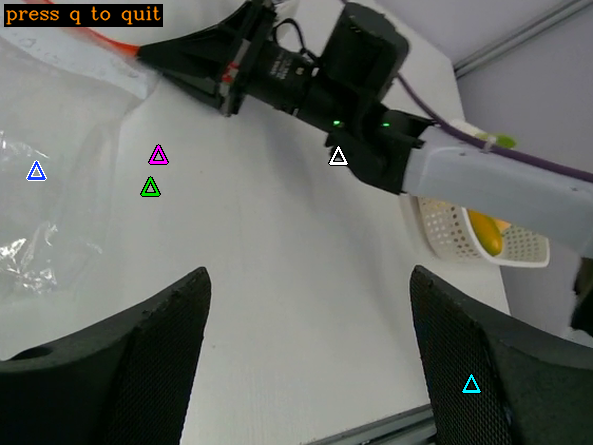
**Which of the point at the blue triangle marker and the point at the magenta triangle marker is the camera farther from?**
The point at the magenta triangle marker

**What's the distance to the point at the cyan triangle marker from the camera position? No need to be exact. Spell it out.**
Ninety-one millimetres

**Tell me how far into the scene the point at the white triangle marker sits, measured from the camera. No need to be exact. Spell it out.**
Four hundred eleven millimetres

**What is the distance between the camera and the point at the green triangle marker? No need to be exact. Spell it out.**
Three hundred sixty-two millimetres

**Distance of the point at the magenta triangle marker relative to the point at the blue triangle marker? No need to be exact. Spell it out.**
Ninety-eight millimetres

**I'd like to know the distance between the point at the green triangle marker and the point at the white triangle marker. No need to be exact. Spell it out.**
One hundred seventy-nine millimetres

